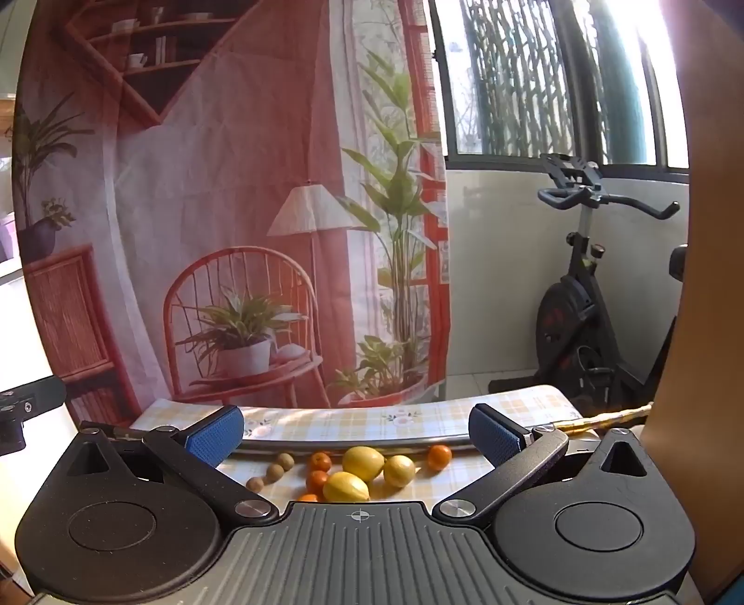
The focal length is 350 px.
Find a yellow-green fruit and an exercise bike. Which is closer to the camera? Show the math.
Yellow-green fruit: pixel (360, 460), depth ~ 46.6 cm
Exercise bike: pixel (580, 358), depth ~ 79.5 cm
Depths: 46.6 < 79.5
Closer to the camera: yellow-green fruit
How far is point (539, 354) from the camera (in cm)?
138.2
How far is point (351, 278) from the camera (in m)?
0.96
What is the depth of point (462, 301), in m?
1.51
